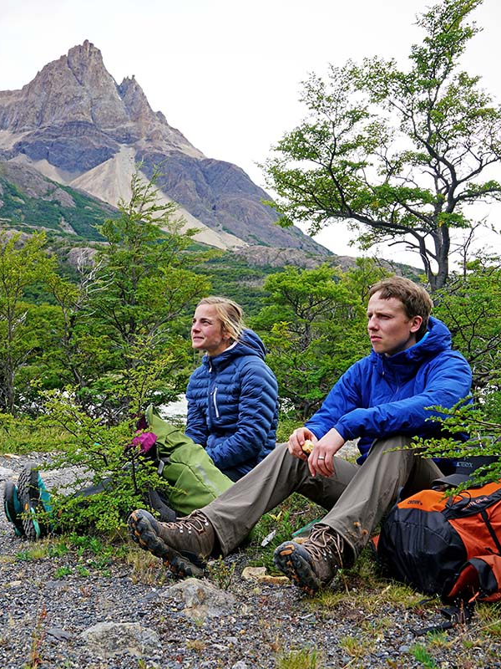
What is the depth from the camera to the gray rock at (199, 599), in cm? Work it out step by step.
Edges: (173, 585), (227, 614)
Actual span across the view ≈ 27.7 cm
Span in pixels = √((227 − 173)² + (614 − 585)²) = 61 px
Focal length ≈ 520 px
Depth = focal length × actual span / span in pixels = 520 × 27.7 / 61 = 236.1 cm
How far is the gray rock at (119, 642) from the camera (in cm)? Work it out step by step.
Edges: (81, 639), (158, 636)
Actual span across the view ≈ 30.1 cm
Span in pixels = √((158 − 81)² + (639 − 636)²) = 77 px
Depth = focal length × actual span / span in pixels = 520 × 30.1 / 77 = 203.3 cm
